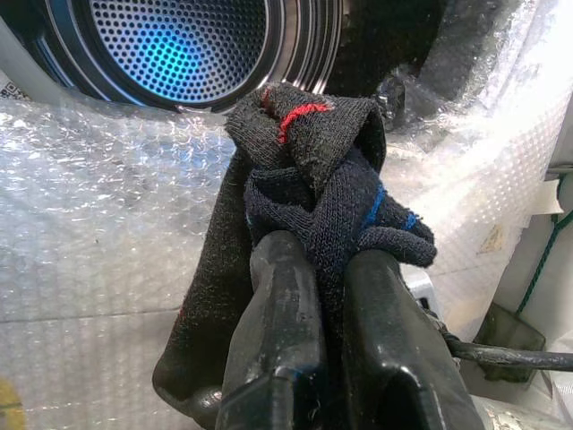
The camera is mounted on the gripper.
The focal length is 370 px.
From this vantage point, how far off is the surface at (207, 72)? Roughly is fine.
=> The camera is 0.76 metres from the surface at (207, 72).
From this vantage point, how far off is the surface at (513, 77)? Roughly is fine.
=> The camera is 0.28 metres from the surface at (513, 77).
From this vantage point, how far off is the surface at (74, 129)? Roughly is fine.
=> The camera is 0.19 metres from the surface at (74, 129).
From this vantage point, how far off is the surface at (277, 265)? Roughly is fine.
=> The camera is 0.08 metres from the surface at (277, 265).
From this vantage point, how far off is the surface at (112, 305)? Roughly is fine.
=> The camera is 0.22 metres from the surface at (112, 305).
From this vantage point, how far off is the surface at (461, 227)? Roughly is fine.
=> The camera is 0.33 metres from the surface at (461, 227).
